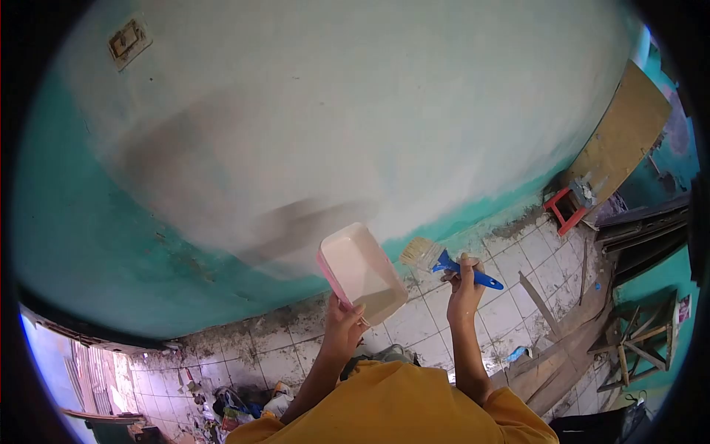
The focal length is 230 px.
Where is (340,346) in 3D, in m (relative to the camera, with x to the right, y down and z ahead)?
(-0.032, 0.198, 0.349)

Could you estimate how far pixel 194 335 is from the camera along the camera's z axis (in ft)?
4.172

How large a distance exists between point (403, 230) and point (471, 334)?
0.710m

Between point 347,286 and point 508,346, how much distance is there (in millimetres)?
1421

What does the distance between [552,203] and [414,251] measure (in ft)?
6.278

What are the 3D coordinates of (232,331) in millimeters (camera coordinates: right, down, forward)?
(-909, 730, 1327)

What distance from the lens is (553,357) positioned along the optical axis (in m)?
1.030

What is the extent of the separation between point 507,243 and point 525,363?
92.1 centimetres

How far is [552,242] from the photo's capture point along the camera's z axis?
1.420 meters

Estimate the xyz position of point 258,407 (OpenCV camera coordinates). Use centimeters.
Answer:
(-61.1, 107.5, 96.1)

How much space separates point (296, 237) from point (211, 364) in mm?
1357

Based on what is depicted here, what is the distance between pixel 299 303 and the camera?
1.435m

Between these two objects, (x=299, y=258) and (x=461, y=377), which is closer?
(x=461, y=377)

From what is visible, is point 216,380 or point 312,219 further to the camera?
point 216,380

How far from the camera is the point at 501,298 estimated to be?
1.298 meters

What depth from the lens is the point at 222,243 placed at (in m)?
0.628

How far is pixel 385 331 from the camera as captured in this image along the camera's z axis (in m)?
1.305

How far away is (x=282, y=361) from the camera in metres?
1.237

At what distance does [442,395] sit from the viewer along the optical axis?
0.839ft

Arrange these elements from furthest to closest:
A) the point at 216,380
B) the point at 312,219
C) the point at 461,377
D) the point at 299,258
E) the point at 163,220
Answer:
the point at 216,380 > the point at 299,258 > the point at 312,219 > the point at 163,220 > the point at 461,377

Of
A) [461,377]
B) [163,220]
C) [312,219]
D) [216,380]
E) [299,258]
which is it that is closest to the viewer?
[461,377]

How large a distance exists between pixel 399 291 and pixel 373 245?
105 mm
